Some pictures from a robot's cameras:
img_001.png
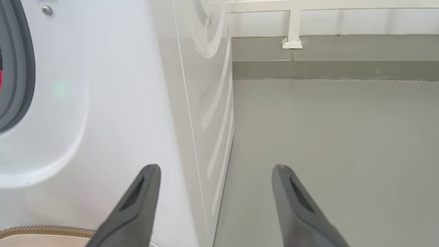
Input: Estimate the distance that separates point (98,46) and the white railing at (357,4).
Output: 106 centimetres
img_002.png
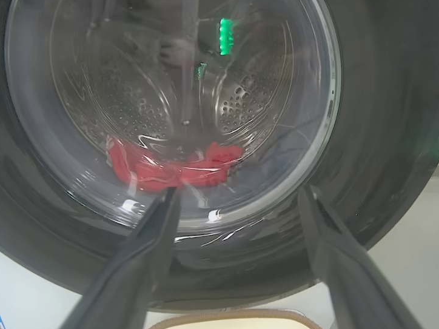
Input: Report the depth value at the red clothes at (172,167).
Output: 40 centimetres
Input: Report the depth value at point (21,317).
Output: 42 centimetres
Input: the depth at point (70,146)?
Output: 35 centimetres
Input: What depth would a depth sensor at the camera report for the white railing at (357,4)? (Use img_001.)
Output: 104 centimetres
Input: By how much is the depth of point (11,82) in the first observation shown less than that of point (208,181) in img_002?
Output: 11 centimetres
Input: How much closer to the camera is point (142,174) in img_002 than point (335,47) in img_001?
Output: 74 centimetres
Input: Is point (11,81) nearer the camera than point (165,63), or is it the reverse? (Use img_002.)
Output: Point (11,81)
